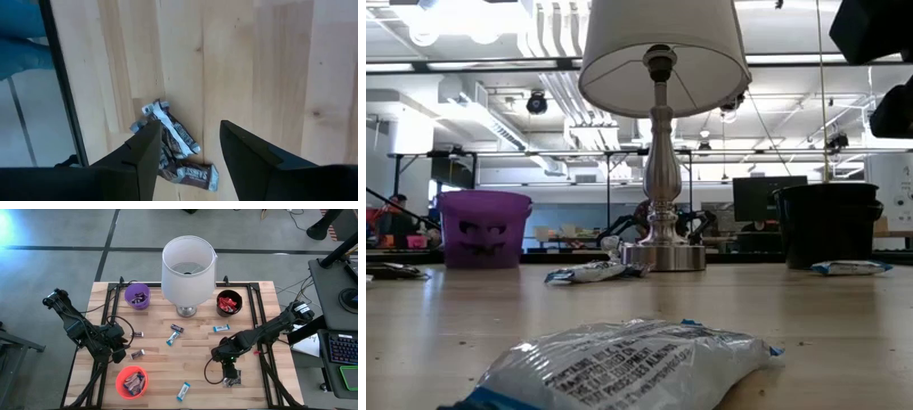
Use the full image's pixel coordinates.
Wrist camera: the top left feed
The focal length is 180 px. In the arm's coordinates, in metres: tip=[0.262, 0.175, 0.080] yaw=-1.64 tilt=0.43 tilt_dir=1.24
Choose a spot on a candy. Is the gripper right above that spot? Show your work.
Candy: at (174, 139)
Where the gripper would land: (221, 99)
Gap right in the image ≈ -0.043 m
Gap up in the image ≈ -0.044 m
Image right, in the arm's axes = (cos(yaw), sin(yaw)) = (cos(-1.64), sin(-1.64)) = (-0.069, -0.998)
Image up, in the arm's axes = (-sin(yaw), cos(yaw)) = (0.998, -0.069)
Move = gap right · image right + gap up · image up = -0.043 · (-0.069, -0.998) + (-0.044) · (0.998, -0.069) = (-0.041, 0.046) m
Target = tip + move = (0.262, 0.175) + (-0.041, 0.046) = (0.221, 0.221) m
Length of the move = √((-0.041)² + 0.046²) = 0.062 m
Lined up (within 0.02 m)? 0.062 ≥ 0.02, so no
